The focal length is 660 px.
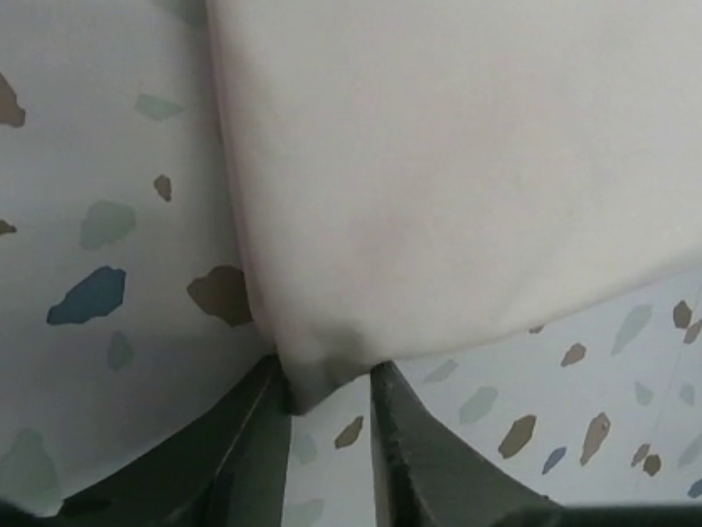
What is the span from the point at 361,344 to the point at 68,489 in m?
0.069

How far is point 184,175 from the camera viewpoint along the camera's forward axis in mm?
125

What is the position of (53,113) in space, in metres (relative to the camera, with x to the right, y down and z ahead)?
(-0.050, -0.025, 0.111)

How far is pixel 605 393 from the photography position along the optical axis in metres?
0.218

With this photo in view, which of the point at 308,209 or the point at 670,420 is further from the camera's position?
the point at 670,420

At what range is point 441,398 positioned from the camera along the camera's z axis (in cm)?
18.1

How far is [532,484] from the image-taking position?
218mm

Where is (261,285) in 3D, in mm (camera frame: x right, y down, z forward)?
(-18, 4, 134)

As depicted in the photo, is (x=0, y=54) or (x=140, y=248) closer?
(x=0, y=54)

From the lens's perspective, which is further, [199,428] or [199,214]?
[199,214]

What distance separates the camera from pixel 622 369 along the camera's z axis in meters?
0.218

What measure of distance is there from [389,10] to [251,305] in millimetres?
66

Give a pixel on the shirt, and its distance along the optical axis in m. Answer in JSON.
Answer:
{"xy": [489, 105], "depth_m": 0.137}

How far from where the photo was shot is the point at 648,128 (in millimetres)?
154

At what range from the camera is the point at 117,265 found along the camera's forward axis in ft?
0.412

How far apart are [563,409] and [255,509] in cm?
13.6

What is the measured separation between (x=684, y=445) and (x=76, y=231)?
0.799ft

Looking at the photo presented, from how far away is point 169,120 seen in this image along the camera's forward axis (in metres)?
0.120
